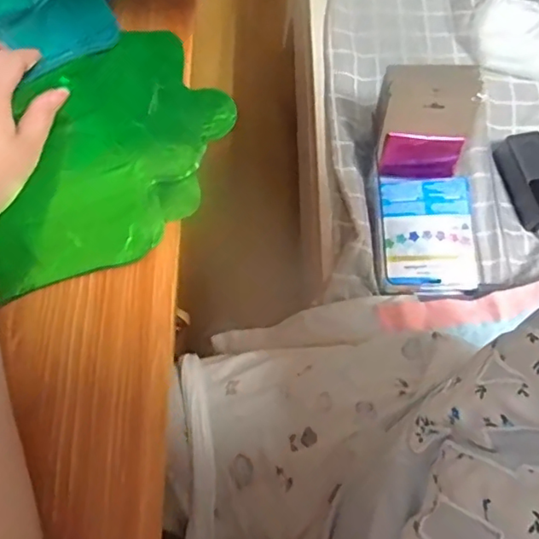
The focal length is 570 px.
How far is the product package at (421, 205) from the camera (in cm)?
72.5
